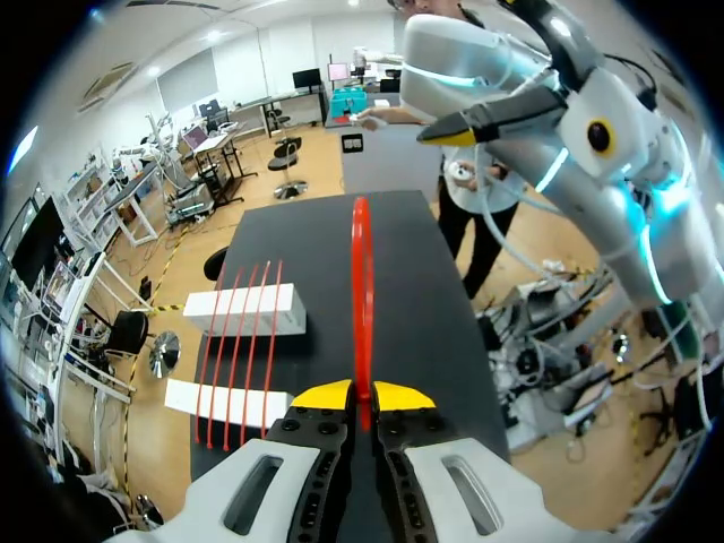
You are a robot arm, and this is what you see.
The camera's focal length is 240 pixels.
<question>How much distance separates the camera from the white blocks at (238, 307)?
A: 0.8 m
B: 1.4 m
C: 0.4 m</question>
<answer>C: 0.4 m</answer>
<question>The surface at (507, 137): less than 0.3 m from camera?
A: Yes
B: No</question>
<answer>A: Yes</answer>
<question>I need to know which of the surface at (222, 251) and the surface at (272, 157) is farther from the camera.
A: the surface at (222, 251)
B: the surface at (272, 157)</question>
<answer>B: the surface at (272, 157)</answer>
